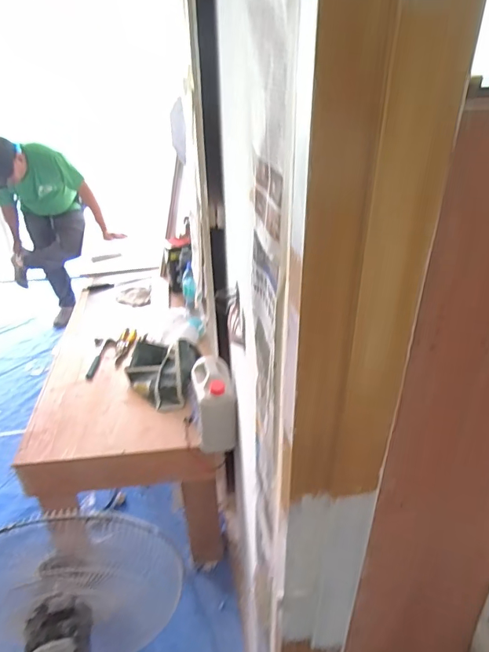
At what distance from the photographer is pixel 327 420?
1.453 ft

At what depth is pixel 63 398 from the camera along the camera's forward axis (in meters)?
1.549

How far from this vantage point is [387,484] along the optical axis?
77.7 centimetres

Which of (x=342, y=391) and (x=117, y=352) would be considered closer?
(x=342, y=391)

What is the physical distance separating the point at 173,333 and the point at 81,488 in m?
0.610

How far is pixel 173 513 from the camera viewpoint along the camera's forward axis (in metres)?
1.887

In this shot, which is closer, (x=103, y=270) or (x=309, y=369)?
(x=309, y=369)

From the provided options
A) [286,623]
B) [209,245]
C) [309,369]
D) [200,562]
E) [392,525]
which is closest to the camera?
[309,369]

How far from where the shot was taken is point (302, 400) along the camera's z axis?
42.5 cm

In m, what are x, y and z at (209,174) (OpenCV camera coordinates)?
(-0.092, -0.393, 1.176)

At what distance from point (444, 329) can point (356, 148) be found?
16.47 inches

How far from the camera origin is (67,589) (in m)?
0.857

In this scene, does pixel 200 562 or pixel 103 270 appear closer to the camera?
pixel 200 562

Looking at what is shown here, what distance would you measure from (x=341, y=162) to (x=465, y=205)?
1.079 ft

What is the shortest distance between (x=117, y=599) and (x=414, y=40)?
3.397ft

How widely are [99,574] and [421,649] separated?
2.444 ft

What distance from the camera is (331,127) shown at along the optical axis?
0.974ft

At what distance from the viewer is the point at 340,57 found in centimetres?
27.6

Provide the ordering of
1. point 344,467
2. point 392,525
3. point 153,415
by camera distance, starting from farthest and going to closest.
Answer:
point 153,415 → point 392,525 → point 344,467

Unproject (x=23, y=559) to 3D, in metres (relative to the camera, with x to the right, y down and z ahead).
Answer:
(-0.778, 0.823, 1.600)

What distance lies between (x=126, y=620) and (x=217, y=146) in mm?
1082

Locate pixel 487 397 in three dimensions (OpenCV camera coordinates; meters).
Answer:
(0.391, 0.115, 0.731)

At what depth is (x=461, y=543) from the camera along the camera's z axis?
894mm
